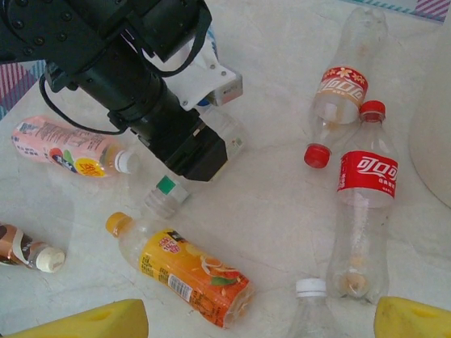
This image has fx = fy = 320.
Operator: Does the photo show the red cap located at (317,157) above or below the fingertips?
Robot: above
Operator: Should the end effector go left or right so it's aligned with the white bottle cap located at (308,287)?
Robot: right
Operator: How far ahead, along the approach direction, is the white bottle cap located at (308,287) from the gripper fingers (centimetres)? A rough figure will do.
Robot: 18 cm
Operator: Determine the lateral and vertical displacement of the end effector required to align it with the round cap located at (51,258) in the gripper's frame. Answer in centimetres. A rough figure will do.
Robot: left by 27 cm / down by 19 cm
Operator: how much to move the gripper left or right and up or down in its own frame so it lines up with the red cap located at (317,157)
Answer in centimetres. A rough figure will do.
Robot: right by 7 cm / down by 6 cm
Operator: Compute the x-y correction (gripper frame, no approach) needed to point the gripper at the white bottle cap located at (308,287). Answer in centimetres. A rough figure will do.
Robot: right by 5 cm / down by 16 cm
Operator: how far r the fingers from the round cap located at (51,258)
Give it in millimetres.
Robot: 427 mm
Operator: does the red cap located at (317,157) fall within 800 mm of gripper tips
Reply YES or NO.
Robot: YES
